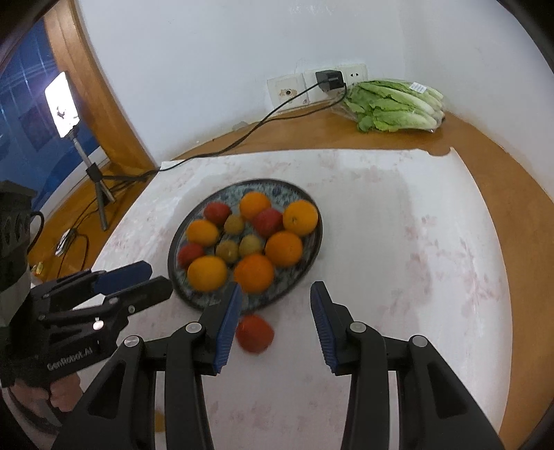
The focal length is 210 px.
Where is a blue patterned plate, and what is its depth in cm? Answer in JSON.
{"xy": [281, 192], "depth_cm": 25.3}
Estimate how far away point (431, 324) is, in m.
0.130
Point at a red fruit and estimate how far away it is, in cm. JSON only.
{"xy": [255, 333], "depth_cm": 14.6}
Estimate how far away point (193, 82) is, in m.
0.359
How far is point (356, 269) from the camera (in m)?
0.183
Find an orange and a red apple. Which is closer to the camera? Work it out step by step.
Orange: at (283, 247), depth ≈ 17.9 cm
Red apple: at (216, 211), depth ≈ 23.4 cm
Depths: 17.9 < 23.4
Closer: orange
